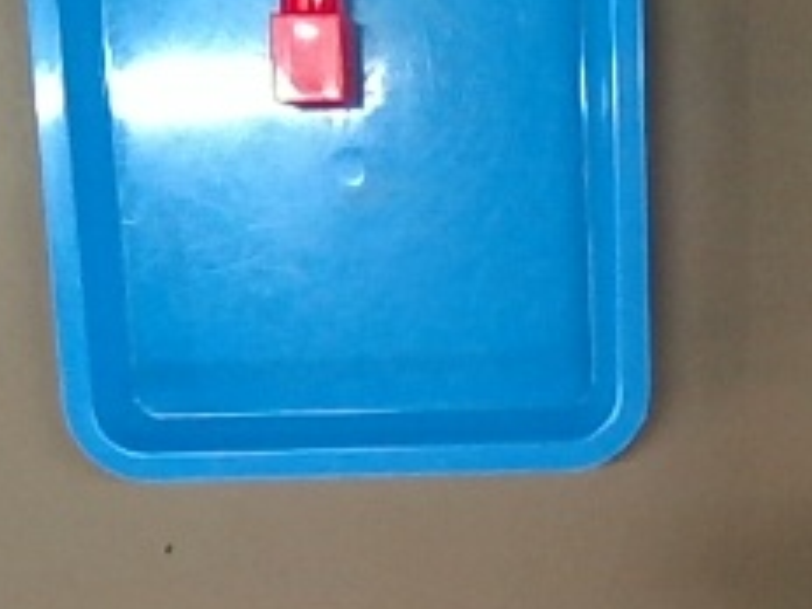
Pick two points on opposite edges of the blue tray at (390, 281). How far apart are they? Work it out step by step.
Physical size: about 26.1 cm
Opposite edges: (37, 98), (641, 68)
Size in pixels = sqrt((641 - 37)^2 + (98 - 68)^2) = 605 px
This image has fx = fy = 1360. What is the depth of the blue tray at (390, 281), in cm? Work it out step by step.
Distance = focal length * physical size / size in pixels = 1360 * 26.1 / 605 = 58.7 cm
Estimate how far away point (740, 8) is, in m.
0.597
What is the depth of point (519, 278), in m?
0.621
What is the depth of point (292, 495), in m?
0.642
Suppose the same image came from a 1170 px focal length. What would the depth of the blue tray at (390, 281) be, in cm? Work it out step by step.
Distance = focal length * physical size / size in pixels = 1170 * 26.1 / 605 = 50.5 cm
